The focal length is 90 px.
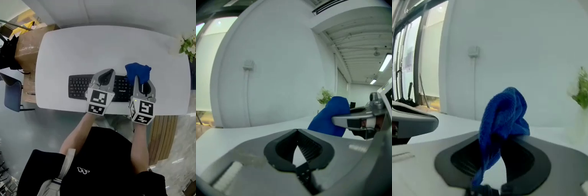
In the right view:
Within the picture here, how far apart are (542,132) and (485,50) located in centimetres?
66.9

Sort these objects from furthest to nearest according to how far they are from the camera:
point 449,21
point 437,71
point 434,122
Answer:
point 437,71 > point 449,21 > point 434,122

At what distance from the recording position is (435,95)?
1.27 m

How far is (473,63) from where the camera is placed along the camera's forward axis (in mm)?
649

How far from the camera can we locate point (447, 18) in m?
0.60

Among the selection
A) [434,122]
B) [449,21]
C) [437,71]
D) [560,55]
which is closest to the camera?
[434,122]

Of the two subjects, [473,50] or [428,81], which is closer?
[473,50]

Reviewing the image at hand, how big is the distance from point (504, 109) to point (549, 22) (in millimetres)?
819

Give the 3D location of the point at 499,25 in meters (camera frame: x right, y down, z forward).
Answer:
(0.068, -0.564, 0.533)

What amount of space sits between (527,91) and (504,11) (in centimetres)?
68.2

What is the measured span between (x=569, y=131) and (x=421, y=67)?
79.92 inches

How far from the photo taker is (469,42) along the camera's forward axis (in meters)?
0.62

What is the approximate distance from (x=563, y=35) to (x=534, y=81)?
17.78 inches

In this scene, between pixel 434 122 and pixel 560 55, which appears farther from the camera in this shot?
pixel 560 55

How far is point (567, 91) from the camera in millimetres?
257

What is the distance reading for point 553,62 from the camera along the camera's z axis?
19.61 inches

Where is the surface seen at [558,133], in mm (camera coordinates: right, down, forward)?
(358, 198, 369)

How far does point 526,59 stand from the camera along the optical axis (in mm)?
546

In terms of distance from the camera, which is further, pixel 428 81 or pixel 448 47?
pixel 428 81

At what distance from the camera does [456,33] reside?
0.62 m

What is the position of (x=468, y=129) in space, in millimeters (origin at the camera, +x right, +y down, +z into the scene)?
(-118, 176, 464)

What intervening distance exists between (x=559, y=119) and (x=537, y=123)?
0.602 feet

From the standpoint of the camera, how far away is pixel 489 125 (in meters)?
0.08
